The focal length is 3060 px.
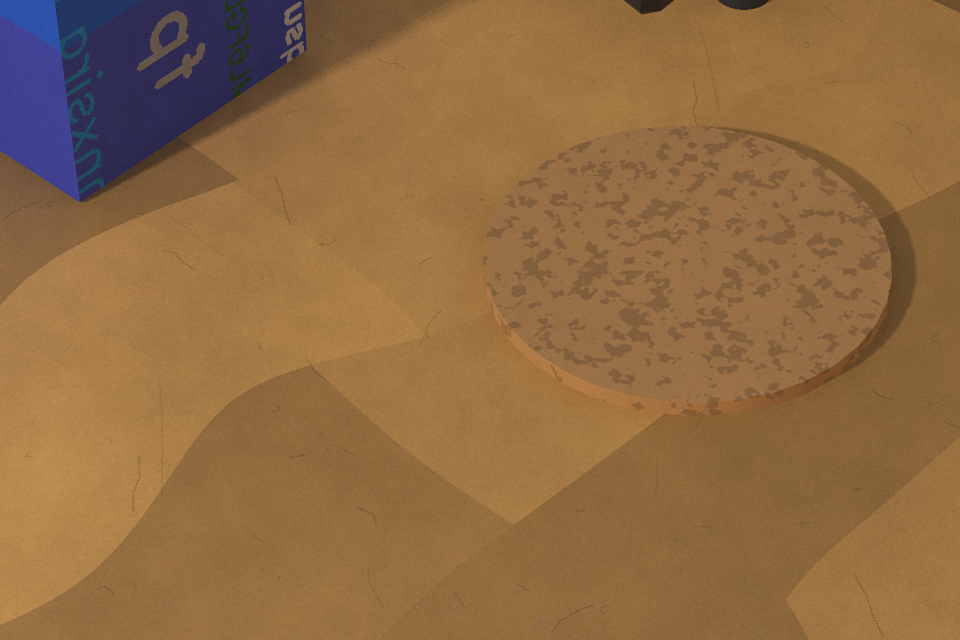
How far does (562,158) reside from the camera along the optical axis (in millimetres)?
698

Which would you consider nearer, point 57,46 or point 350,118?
point 57,46

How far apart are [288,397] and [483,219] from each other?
0.229 feet

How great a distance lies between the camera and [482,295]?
2.200ft

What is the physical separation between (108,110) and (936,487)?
0.20 meters

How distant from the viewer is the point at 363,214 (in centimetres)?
69.0

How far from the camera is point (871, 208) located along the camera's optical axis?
69.1cm

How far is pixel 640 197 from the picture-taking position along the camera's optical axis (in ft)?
2.26

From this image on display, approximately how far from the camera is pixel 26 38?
669 millimetres

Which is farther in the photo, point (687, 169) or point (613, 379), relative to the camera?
point (687, 169)

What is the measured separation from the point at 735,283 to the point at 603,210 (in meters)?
0.04

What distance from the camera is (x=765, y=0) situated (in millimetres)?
744

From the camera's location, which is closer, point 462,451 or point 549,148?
point 462,451

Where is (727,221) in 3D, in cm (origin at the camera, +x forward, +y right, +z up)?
(68.2, 5.5, 2.2)

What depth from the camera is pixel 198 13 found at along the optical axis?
27.27 inches

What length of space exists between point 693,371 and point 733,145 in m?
0.07

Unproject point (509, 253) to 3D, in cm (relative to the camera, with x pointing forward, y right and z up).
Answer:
(67.4, 0.7, 1.5)
